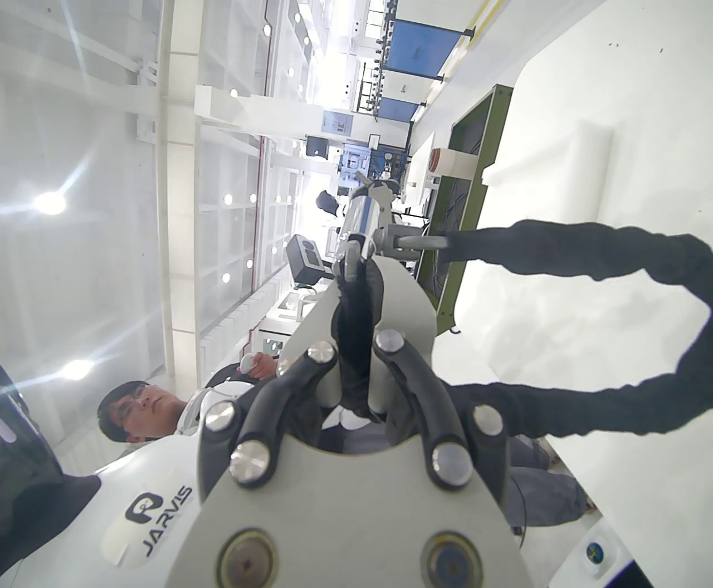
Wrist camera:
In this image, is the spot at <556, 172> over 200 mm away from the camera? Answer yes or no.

yes

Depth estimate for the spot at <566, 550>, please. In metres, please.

~0.839 m

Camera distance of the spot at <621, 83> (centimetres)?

~29.4 cm

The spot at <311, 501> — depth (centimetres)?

~5.2 cm

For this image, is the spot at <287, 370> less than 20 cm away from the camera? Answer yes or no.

yes

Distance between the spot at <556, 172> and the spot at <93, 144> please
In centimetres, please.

~480.7 cm

